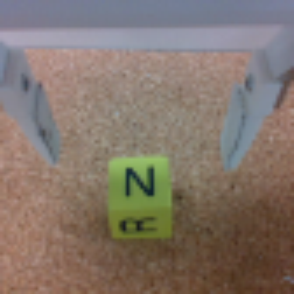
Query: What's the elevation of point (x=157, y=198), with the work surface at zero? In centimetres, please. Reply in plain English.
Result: Its height is 3.4 cm.
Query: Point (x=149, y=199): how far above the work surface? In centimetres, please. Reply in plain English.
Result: Its height is 3.4 cm.
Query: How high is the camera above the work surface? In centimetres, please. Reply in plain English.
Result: The camera is at 19.7 cm.
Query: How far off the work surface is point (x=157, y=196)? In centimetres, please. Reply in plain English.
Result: Its height is 3.4 cm.
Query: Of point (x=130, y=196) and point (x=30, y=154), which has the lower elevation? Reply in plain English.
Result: Point (x=30, y=154) is lower.
